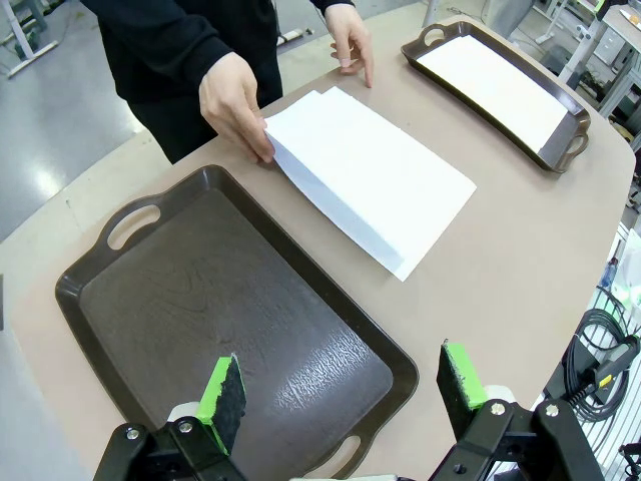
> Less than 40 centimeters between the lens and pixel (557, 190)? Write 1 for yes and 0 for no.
0
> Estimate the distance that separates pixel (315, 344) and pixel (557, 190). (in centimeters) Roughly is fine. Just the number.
50
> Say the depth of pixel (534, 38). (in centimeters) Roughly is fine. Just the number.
230
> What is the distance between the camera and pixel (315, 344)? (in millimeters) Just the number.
408
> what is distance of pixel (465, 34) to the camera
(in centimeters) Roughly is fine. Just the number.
72
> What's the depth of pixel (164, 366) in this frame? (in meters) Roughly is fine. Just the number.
0.38
